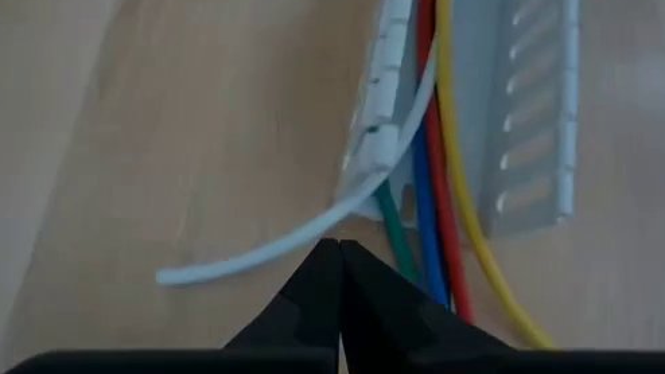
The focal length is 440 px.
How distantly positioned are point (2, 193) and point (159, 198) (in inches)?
1.93

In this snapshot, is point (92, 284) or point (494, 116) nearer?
point (92, 284)

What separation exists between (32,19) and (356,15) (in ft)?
0.388

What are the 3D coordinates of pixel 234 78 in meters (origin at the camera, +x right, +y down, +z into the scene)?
(-0.035, -0.039, 0.154)

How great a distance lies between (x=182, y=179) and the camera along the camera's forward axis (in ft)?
0.463

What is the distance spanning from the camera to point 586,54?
18.4 centimetres

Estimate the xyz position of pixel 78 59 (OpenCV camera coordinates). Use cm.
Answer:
(-8.9, -4.5, 14.5)

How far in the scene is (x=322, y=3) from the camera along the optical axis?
0.169 metres

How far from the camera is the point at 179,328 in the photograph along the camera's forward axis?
12.9 cm

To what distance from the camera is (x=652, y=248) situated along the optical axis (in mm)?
165

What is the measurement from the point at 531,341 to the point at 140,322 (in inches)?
4.85

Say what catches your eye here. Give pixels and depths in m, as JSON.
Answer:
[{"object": "white slotted plastic duct", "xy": [531, 98], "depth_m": 0.166}]

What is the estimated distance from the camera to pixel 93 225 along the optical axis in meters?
0.132

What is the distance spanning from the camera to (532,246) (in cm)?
15.7

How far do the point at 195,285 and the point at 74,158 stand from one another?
58mm

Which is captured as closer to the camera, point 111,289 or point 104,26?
point 111,289

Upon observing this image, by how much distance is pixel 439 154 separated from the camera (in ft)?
0.479
